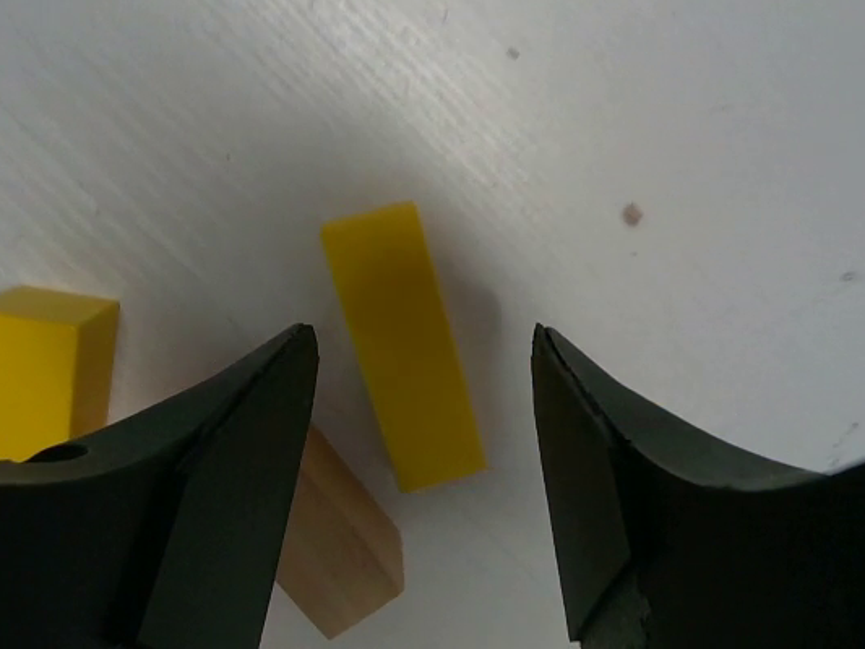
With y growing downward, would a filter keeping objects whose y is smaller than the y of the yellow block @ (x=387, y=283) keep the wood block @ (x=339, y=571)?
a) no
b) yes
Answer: a)
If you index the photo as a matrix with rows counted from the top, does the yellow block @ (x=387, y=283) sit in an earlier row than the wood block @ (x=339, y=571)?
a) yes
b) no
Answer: a)
